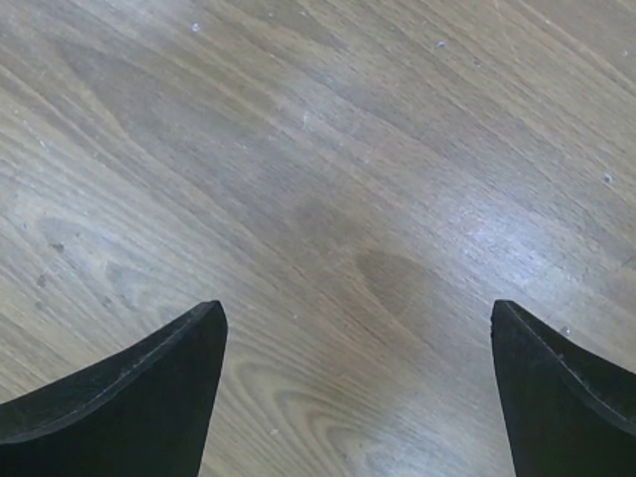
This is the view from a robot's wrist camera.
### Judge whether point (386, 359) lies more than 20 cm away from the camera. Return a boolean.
true

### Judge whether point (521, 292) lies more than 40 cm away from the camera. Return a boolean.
false

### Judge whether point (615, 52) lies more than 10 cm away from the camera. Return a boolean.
true

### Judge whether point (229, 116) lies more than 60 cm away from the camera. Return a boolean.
false

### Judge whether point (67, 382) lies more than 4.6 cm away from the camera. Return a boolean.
true

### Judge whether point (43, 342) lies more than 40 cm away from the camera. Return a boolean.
false

